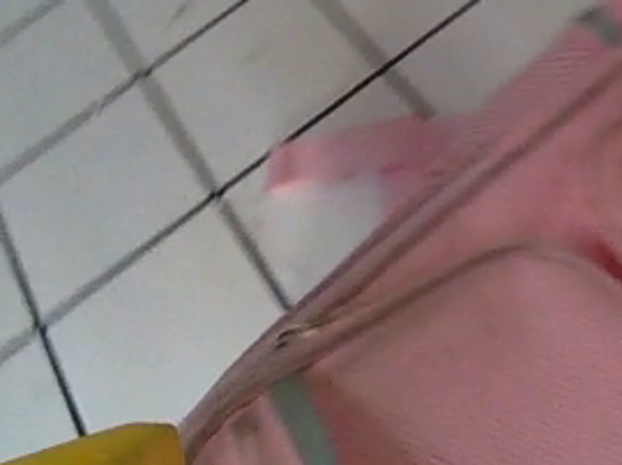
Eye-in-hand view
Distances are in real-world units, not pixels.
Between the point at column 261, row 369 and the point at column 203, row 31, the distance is 286 millimeters.
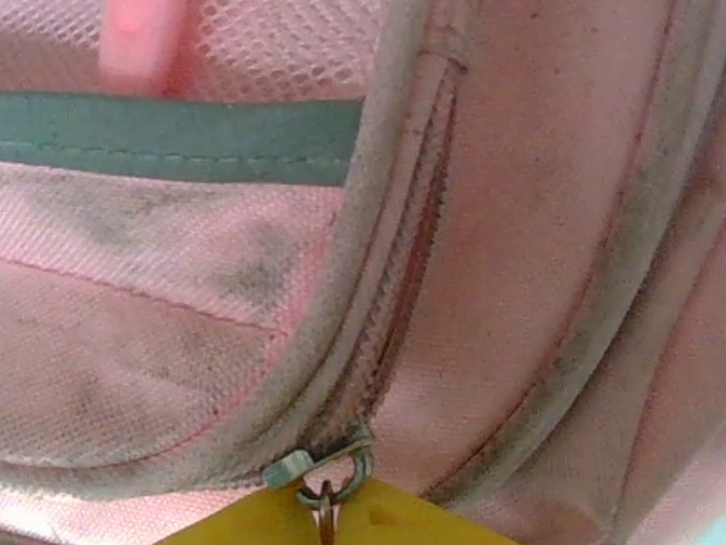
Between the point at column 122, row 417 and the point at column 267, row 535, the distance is 30 millimeters.
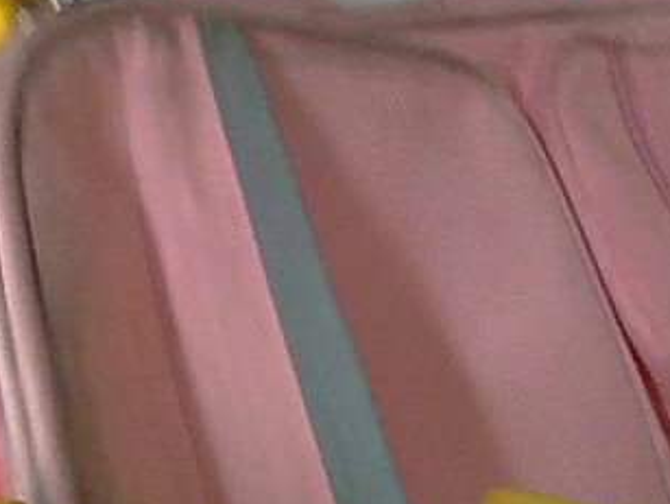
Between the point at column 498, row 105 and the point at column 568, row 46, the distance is 55 millimeters.
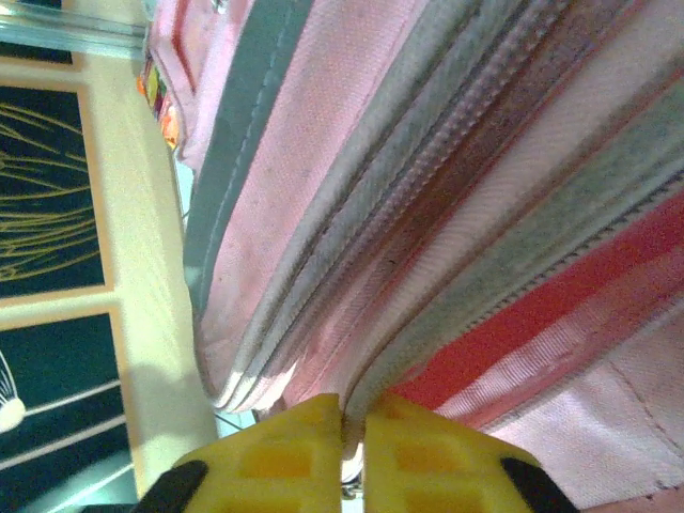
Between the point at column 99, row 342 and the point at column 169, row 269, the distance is 147 millimeters.
